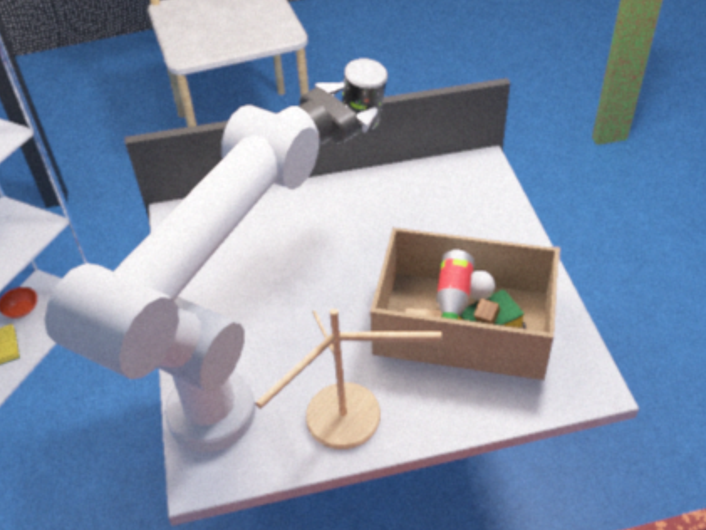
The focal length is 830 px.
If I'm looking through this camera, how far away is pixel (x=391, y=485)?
Approximately 2.04 m
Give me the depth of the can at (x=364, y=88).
Approximately 1.41 m
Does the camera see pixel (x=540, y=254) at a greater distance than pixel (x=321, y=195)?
No
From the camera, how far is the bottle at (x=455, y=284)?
Approximately 1.40 m
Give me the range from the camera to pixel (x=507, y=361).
Approximately 1.38 m
